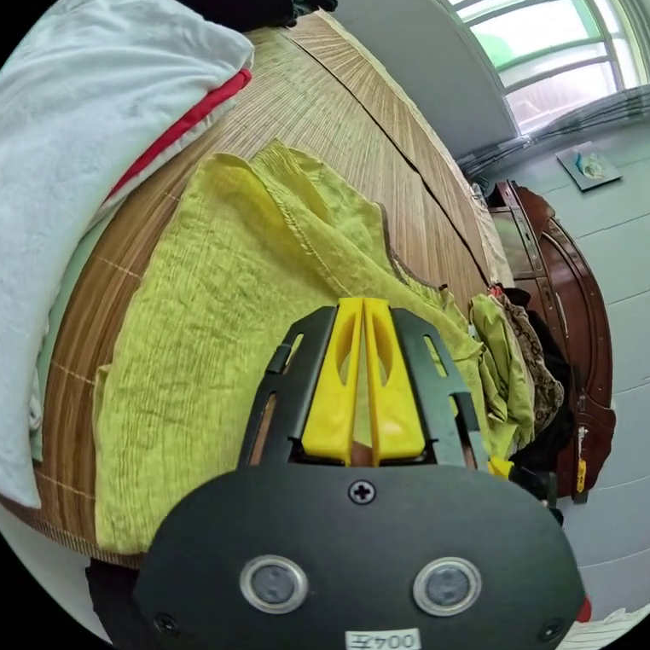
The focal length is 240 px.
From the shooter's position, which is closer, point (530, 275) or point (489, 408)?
point (489, 408)

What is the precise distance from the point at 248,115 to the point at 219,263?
258 millimetres

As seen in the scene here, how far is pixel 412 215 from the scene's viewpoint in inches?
22.51

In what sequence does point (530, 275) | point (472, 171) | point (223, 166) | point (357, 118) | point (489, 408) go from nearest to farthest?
point (223, 166), point (357, 118), point (489, 408), point (530, 275), point (472, 171)

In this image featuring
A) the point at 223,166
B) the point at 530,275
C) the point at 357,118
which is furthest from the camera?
the point at 530,275

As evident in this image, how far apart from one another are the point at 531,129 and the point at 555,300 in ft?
7.45

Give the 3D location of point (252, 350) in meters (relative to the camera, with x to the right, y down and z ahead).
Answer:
(-0.068, 0.024, 0.220)

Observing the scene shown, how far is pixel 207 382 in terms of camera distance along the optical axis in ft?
0.62

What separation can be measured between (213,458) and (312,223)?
241mm

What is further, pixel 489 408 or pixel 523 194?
pixel 523 194

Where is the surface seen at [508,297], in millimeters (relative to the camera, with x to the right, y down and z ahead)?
(1093, -151, 1161)

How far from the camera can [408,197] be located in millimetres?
583

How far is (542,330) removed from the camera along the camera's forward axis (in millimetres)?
915

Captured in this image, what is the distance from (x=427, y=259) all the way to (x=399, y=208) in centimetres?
15.3

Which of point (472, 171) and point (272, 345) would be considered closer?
point (272, 345)

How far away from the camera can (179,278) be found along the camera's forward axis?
0.18 meters

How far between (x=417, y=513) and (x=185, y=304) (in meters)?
0.21

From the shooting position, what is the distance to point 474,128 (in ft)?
5.80

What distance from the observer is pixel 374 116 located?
58.7 centimetres

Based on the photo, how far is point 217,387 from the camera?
0.20m

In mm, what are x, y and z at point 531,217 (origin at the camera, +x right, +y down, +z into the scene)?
(2003, -1033, 1631)

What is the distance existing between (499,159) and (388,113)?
2.48m

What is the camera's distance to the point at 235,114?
249 millimetres
